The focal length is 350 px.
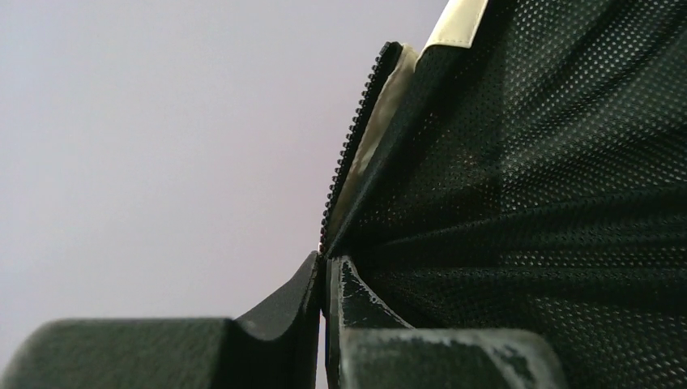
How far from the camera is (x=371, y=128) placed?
13.8 cm

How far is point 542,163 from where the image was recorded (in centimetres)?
14.2

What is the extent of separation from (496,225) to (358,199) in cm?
5.8

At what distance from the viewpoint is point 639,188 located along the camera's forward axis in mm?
135

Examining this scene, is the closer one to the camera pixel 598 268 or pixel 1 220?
pixel 598 268

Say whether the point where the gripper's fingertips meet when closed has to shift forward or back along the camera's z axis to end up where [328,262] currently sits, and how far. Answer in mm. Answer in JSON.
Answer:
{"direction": "back", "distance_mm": 22}

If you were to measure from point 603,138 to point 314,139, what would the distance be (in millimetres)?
484

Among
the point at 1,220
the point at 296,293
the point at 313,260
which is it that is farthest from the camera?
the point at 1,220

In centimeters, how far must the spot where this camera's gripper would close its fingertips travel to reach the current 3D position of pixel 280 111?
46.8

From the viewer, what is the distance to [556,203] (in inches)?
5.52

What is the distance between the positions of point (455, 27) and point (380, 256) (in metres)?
0.10

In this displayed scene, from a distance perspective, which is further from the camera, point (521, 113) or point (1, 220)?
point (1, 220)

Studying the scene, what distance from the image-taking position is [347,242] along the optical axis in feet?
0.46

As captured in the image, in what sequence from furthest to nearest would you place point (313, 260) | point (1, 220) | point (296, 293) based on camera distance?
point (1, 220) → point (313, 260) → point (296, 293)

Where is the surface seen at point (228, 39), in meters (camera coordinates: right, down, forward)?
(-0.189, -0.247, 0.549)

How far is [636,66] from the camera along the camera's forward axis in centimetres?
13.9

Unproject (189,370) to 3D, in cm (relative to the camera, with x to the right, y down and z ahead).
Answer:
(-1.4, 1.5, 3.0)

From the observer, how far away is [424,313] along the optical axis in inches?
5.40

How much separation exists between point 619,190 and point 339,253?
113 millimetres

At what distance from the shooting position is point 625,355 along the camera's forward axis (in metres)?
0.12

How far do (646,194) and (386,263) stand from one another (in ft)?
0.34

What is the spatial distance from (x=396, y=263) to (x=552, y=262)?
0.203 feet

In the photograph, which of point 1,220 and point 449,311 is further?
point 1,220

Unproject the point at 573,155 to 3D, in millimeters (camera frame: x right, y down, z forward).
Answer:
(91, -16, 140)

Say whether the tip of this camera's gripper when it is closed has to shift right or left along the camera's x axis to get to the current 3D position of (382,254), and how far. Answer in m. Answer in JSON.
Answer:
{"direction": "right", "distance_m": 0.022}

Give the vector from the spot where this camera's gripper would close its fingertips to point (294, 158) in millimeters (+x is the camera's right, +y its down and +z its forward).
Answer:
(-82, -87, 438)

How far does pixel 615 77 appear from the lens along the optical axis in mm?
141
